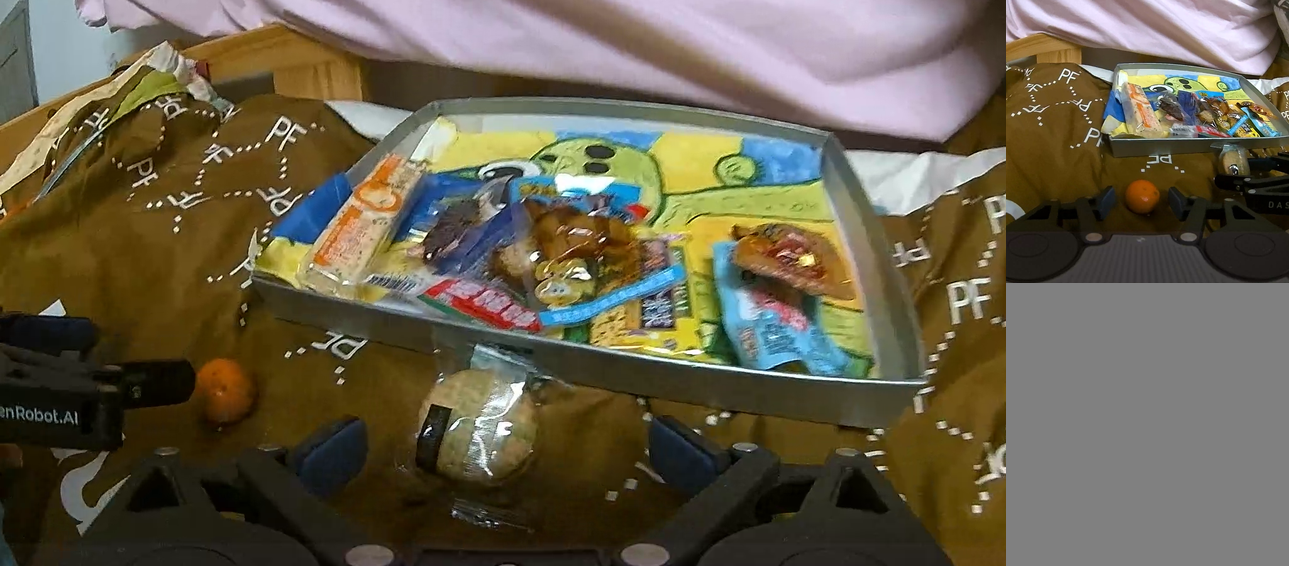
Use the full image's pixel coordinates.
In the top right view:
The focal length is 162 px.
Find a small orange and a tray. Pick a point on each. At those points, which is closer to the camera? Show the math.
Small orange: at (1142, 199), depth ≈ 14.3 cm
Tray: at (1162, 148), depth ≈ 20.5 cm
Compare the depths: 14.3 < 20.5
Closer: small orange
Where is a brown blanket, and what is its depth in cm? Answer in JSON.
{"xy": [1031, 130], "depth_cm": 15.4}
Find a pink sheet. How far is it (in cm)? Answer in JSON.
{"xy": [1162, 28], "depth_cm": 29.2}
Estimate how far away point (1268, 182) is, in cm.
11.1
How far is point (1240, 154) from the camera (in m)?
0.19
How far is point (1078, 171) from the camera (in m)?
0.16
